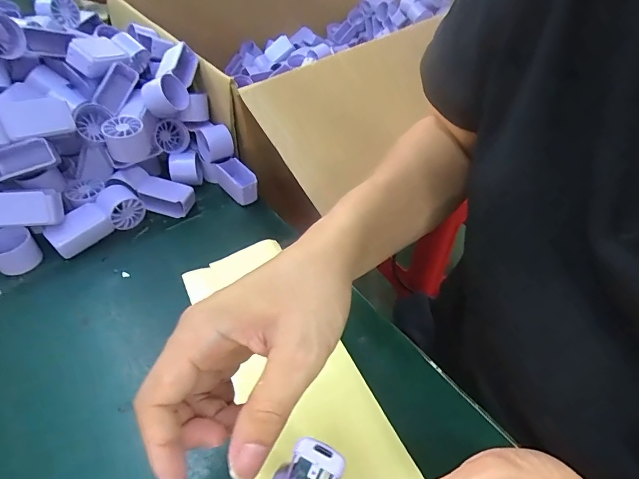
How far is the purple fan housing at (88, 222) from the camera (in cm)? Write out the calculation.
Edges: (55, 249), (136, 195)
Physical size ~ 10.3 cm
Apparent size = sqrt((136 - 55)**2 + (249 - 195)**2) = 97 px
Focal length ~ 410 px
Depth = focal length * physical size / apparent size = 410 * 10.3 / 97 = 43.5 cm
